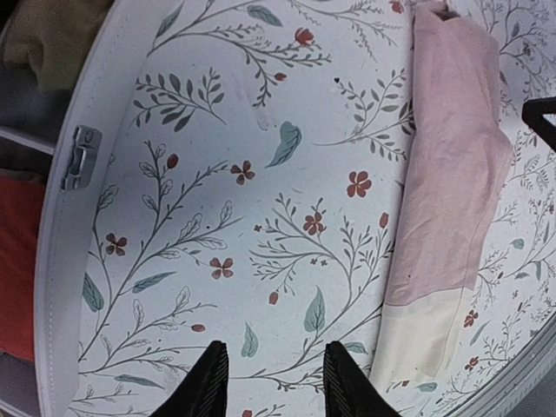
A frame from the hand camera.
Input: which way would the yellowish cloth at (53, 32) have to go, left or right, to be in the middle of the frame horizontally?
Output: Right.
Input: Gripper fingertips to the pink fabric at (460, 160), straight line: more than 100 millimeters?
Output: Yes.
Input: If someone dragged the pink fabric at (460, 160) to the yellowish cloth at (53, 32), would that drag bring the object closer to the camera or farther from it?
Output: Closer.
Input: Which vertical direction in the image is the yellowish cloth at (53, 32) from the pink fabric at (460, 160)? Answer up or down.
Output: Up.
